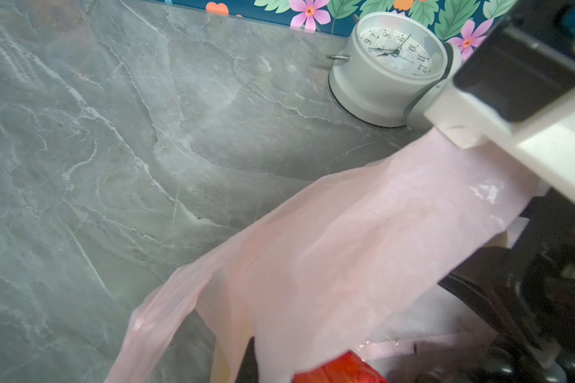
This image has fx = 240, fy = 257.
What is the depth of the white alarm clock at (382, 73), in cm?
25.7
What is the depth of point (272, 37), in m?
0.32
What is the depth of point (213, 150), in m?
0.23
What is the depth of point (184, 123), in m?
0.24
